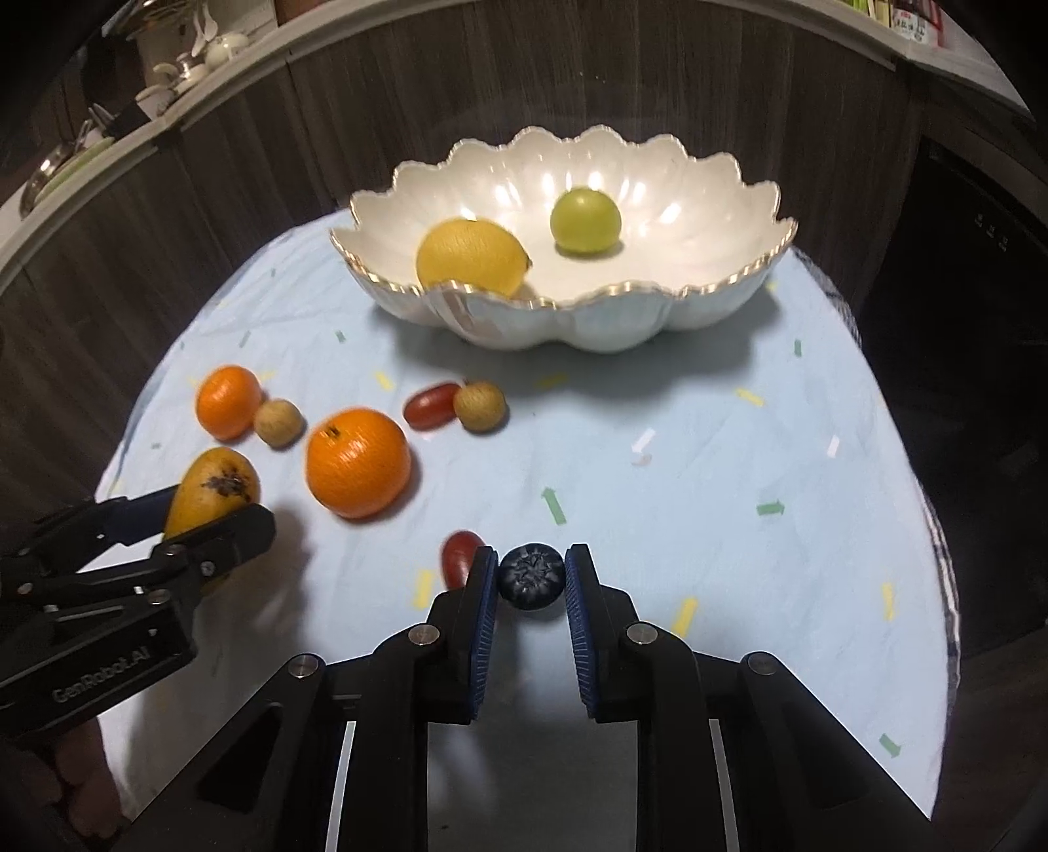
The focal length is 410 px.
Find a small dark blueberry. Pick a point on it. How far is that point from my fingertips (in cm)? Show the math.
Where the fingertips would meet: pixel (533, 563), depth ≈ 12.9 cm
Small dark blueberry: pixel (532, 575), depth ≈ 11.5 cm
Ahead = object depth − fingertip depth = 11.5 − 12.9 = -1.4 cm
Right of the fingertips ≈ 0.0 cm
Down from the fingertips ≈ 0.0 cm
Total distance = √(ahead² + right² + down²) = √((-1.4)² + 0.0² + 0.0²) = 1.4 cm
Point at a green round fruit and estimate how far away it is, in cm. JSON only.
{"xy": [585, 220], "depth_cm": 22.5}
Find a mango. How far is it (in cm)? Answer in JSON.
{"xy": [220, 479], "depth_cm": 11.5}
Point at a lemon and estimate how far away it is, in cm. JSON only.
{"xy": [472, 253], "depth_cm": 18.5}
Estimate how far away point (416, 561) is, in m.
0.151
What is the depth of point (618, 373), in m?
0.194
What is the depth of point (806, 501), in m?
0.141
